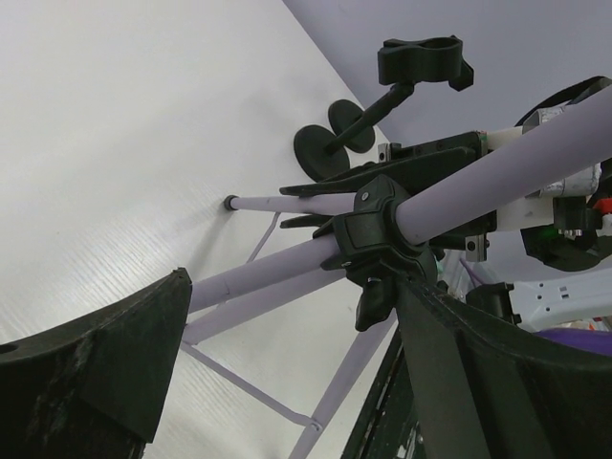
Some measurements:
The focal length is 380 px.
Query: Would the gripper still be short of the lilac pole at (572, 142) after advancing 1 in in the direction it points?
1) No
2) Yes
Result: 2
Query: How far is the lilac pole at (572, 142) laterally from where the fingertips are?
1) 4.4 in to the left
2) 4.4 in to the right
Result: 2
